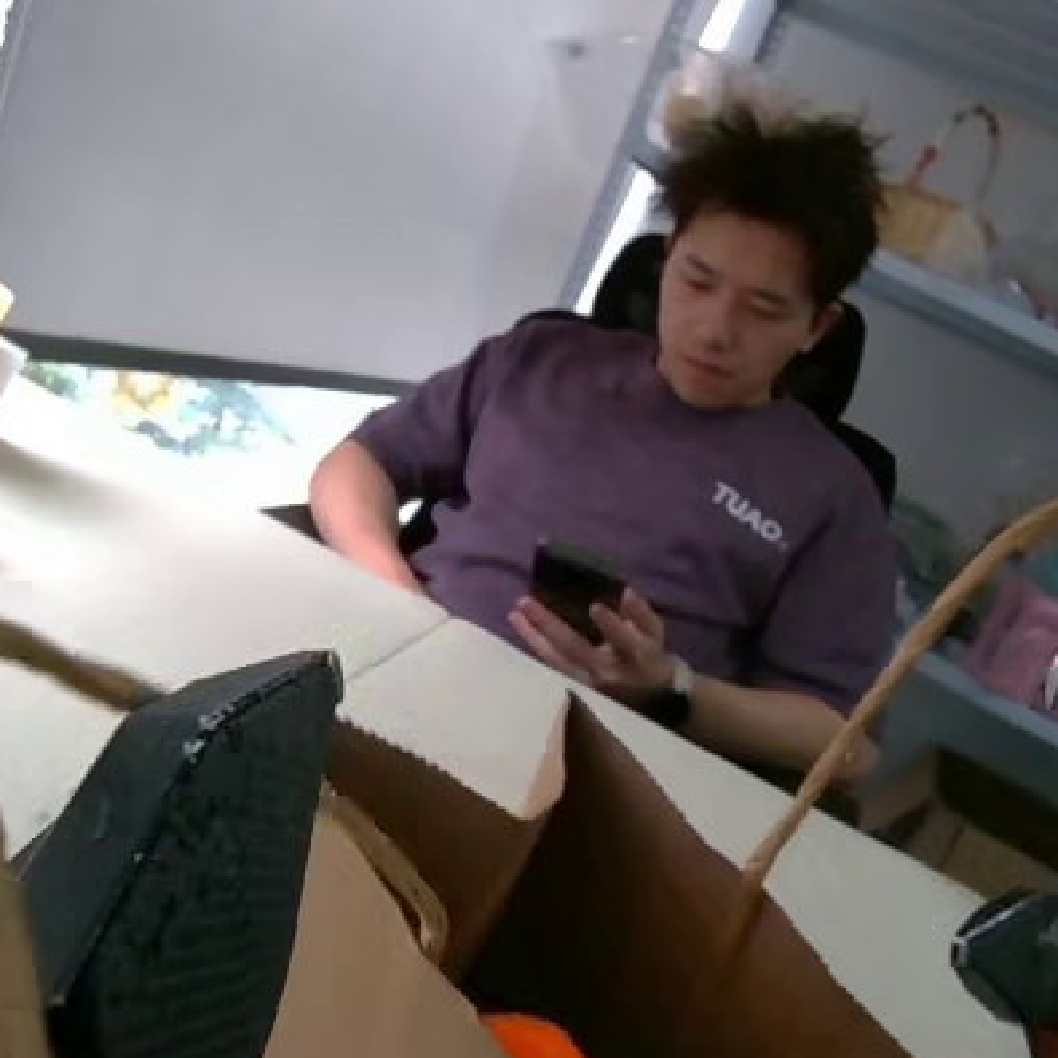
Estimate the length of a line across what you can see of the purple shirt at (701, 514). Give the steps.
True size ≈ 54.9 cm
Endpoints: (365, 445), (893, 554)
Size in the image = sqrt((893 - 365)^2 + (554 - 445)^2) = 539 px
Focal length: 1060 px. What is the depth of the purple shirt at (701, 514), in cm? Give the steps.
Distance from the camera = focal length * true size / size in the image = 1060 * 54.9 / 539 = 108.0 cm
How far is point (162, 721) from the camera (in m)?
0.07
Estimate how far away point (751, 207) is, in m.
0.94
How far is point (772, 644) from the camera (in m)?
1.04
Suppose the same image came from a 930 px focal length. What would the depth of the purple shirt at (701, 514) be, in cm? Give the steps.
Distance from the camera = focal length * true size / size in the image = 930 * 54.9 / 539 = 94.7 cm
